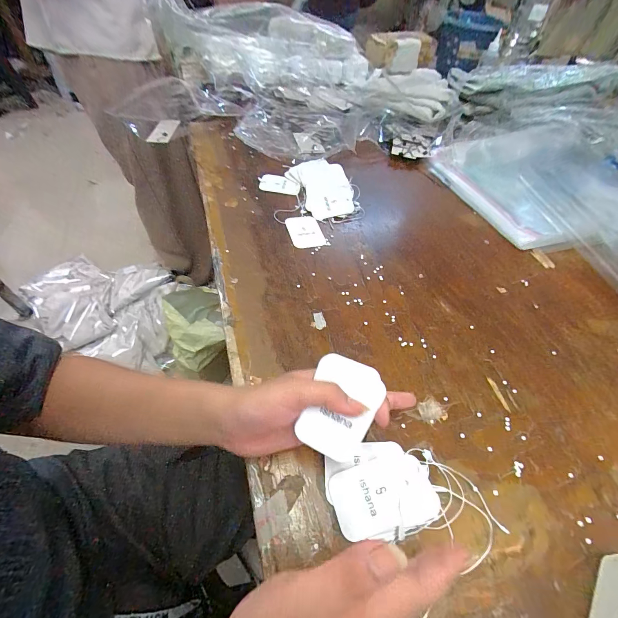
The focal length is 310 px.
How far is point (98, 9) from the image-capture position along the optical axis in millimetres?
683

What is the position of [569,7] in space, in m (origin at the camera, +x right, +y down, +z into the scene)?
(1.239, -1.434, 1.487)

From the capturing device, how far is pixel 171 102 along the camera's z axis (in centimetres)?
69.4

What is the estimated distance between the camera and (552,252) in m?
0.489

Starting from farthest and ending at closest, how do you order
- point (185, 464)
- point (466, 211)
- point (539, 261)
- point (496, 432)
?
1. point (466, 211)
2. point (539, 261)
3. point (185, 464)
4. point (496, 432)

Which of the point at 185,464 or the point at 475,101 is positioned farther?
the point at 475,101

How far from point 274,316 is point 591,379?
374 millimetres

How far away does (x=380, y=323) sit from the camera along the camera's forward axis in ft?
1.267

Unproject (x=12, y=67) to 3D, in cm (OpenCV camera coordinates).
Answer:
(-179.1, -145.6, 188.6)

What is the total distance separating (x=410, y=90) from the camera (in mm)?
697

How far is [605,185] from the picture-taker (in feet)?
2.254

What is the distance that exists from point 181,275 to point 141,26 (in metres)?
0.713

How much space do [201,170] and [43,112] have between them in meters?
2.293

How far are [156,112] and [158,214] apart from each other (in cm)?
47.3

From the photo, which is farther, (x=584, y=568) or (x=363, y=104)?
(x=363, y=104)

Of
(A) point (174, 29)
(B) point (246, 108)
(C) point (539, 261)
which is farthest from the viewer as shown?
(A) point (174, 29)

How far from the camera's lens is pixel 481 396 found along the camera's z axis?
0.334 m

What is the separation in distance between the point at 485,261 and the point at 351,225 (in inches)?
8.15

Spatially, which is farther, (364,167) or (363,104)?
(363,104)

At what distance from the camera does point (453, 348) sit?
0.368m

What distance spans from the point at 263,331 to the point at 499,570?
0.973 ft

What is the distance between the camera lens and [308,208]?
1.671 ft

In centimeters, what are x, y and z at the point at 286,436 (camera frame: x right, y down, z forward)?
(-1.9, 10.5, 25.5)
